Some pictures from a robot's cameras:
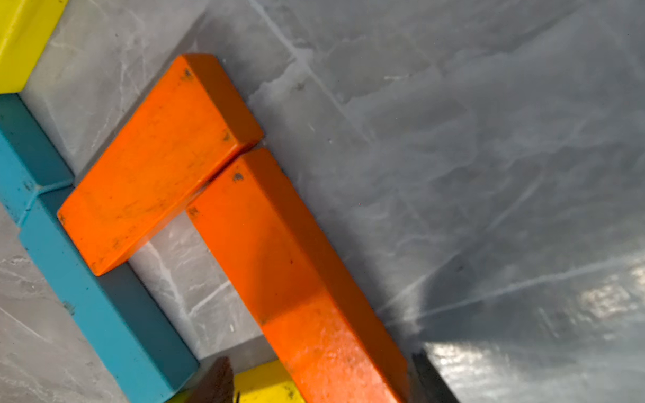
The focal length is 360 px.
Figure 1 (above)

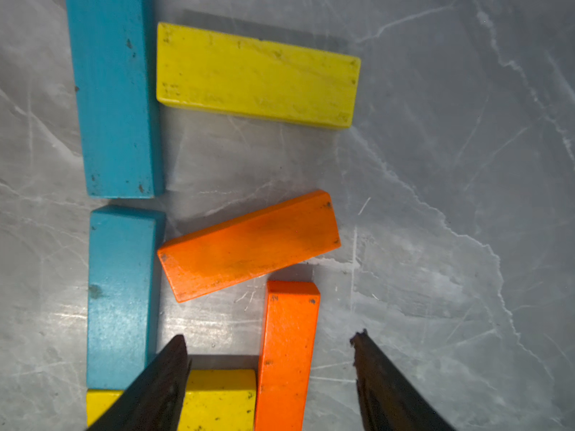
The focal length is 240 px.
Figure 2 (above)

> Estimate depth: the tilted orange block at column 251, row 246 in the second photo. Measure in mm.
Close to 123 millimeters.
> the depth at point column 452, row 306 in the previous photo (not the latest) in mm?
Point column 452, row 306 in the previous photo (not the latest) sits about 101 millimeters away.
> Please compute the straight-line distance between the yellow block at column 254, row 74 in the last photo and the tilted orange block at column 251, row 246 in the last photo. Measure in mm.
Approximately 75 millimeters.
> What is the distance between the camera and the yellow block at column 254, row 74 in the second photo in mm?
Roughly 106 millimeters from the viewpoint.
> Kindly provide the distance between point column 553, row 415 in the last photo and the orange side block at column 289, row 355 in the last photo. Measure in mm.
About 232 millimeters, straight-line.
